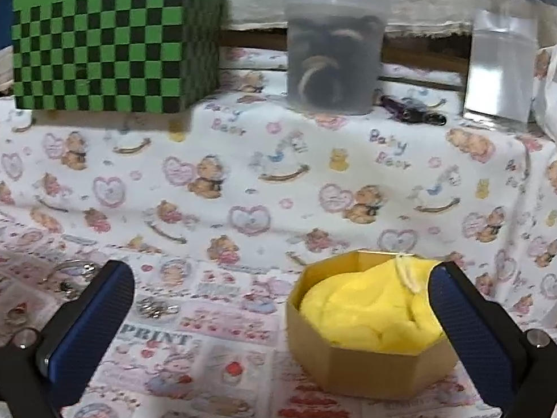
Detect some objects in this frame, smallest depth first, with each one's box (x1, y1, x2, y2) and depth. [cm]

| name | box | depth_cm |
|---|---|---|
| octagonal cardboard box | [286, 250, 458, 400] | 16.9 |
| yellow cloth | [300, 257, 445, 354] | 23.6 |
| silver jewelry | [136, 297, 180, 319] | 24.0 |
| silver jewelry | [38, 258, 100, 285] | 27.0 |
| black hair clip | [380, 95, 447, 126] | 27.8 |

